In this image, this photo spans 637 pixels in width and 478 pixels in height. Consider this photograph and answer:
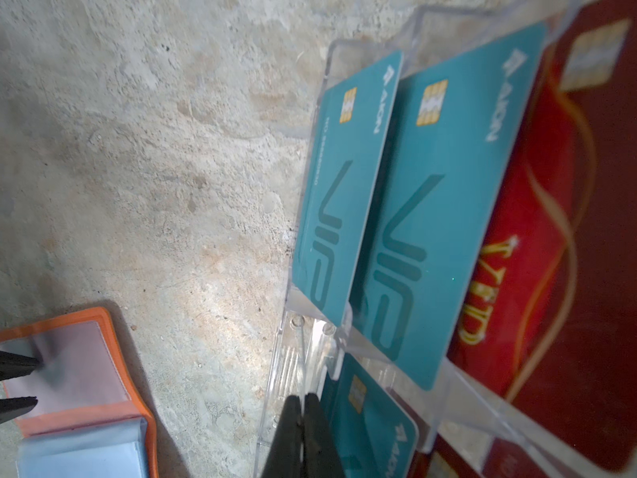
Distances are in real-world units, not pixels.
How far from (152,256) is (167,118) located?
7.1 centimetres

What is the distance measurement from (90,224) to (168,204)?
5.1 centimetres

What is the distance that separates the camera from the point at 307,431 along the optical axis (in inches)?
2.68

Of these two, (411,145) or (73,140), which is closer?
(411,145)

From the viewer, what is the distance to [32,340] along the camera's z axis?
6.01 inches

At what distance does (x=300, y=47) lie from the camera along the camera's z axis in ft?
0.433

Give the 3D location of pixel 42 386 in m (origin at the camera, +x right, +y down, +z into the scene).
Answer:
(-0.184, 0.091, 0.156)

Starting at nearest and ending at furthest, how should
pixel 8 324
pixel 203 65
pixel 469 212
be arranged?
pixel 469 212
pixel 203 65
pixel 8 324

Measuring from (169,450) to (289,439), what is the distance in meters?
0.160

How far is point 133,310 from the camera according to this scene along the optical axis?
6.00 inches

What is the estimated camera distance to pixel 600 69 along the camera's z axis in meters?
0.063

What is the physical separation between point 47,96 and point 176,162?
7.9 centimetres

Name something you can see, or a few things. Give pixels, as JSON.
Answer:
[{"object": "clear rack", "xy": [291, 373]}]

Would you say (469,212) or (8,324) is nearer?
(469,212)

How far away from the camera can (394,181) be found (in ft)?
0.313

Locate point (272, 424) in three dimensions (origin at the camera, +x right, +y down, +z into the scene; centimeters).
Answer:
(-2.9, 10.8, 15.7)

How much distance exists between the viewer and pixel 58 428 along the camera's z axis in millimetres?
161

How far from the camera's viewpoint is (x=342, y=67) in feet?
0.434
